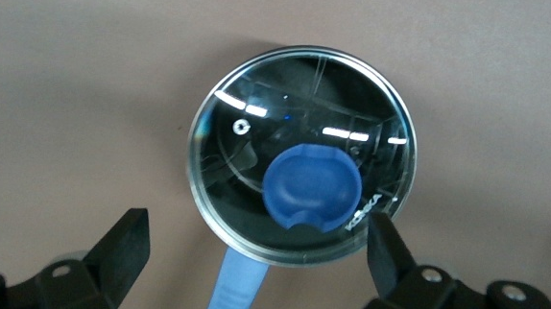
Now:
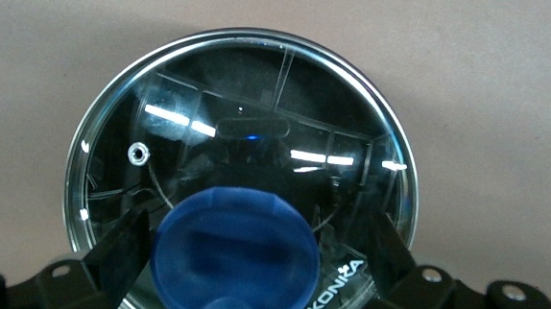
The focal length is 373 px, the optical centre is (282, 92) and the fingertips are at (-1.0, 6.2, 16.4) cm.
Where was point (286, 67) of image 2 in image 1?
[321, 68]
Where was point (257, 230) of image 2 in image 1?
[325, 169]
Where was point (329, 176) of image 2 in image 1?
[351, 147]
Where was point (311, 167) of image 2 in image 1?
[339, 141]
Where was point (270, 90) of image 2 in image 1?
[308, 84]
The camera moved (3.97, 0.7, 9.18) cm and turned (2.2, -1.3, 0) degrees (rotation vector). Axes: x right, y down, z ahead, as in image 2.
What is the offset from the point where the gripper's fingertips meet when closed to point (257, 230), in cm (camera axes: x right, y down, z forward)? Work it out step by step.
Match in image 1: (325, 169)
Lens distortion: small
Corrected for the turn = (325, 169) rotated by (-2.2, 1.3, 0) degrees = (334, 184)
Disparity in x = 334 - 257 = 77 px
Pixels from centre = 334 - 282 = 52 px
Depth = (focal length * move right - pixels from centre * move ahead) / disparity = (373 * 3.97 - 52 * 9.18) / 77 = (1480.81 - 477.36) / 77 = 1003.45 / 77 = 13.0 cm
Right of the camera = (x - centre x) * depth / focal length = (257 - 282) * 13.0 / 373 = -0.9 cm
Down from the camera = (y - centre y) * depth / focal length = (230 - 92) * 13.0 / 373 = 4.8 cm
From the fingertips = (right, down, depth) - fingertips = (-0.9, 4.8, 13.0) - (-1.0, 6.2, 16.4) = (0.1, -1.4, -3.4) cm
Between the fingers? maybe
